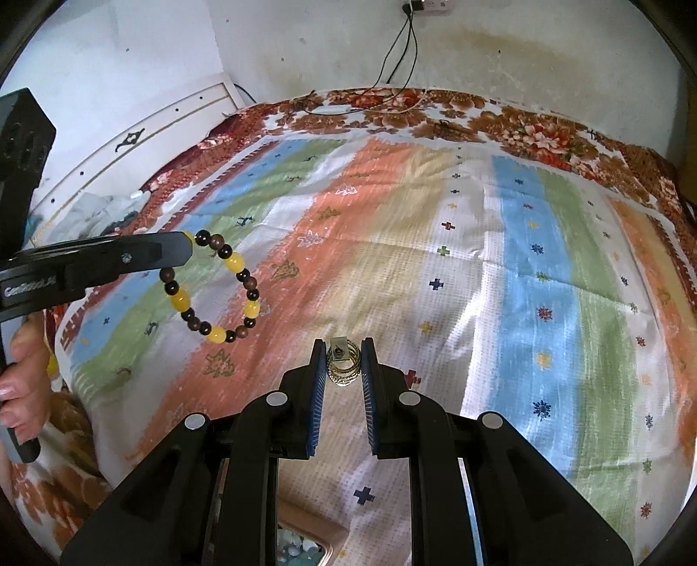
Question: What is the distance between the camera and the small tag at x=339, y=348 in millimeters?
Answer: 124 mm

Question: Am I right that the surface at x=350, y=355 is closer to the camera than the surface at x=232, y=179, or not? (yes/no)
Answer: Yes

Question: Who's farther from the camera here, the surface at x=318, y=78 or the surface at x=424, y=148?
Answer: The surface at x=318, y=78

